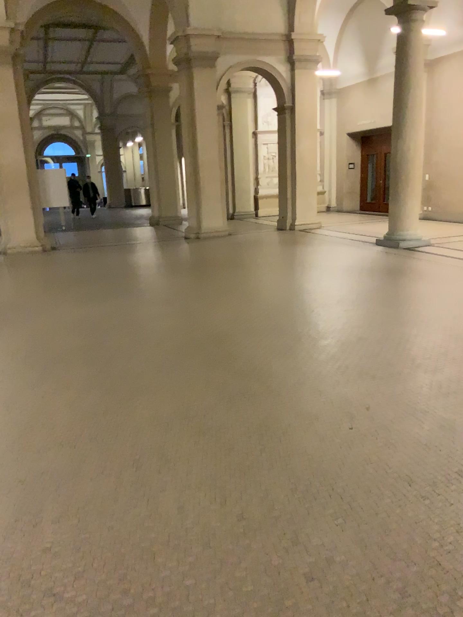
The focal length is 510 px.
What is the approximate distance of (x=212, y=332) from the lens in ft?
16.1

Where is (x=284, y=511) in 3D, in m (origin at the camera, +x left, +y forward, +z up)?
(-0.25, 2.33, -0.95)

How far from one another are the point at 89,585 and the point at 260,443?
1.23 metres

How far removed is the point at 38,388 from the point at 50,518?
1.66 meters

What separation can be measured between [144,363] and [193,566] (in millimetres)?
2327

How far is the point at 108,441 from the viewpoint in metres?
3.01

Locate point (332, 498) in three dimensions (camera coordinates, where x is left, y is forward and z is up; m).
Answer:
(-0.48, 2.39, -0.92)

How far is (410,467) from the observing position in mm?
2607

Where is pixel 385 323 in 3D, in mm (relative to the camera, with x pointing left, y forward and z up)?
(-1486, 4898, -203)

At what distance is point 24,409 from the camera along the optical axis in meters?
3.48

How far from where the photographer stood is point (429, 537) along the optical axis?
2119 millimetres

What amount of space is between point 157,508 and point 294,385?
1546 mm

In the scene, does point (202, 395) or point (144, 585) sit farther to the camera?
point (202, 395)

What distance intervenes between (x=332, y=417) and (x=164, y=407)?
111 cm

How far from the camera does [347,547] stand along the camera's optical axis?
209 centimetres

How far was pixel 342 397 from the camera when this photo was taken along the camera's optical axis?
3422 millimetres

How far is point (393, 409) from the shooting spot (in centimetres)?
322

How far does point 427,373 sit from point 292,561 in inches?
85.2

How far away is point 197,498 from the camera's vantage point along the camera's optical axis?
2.44 meters
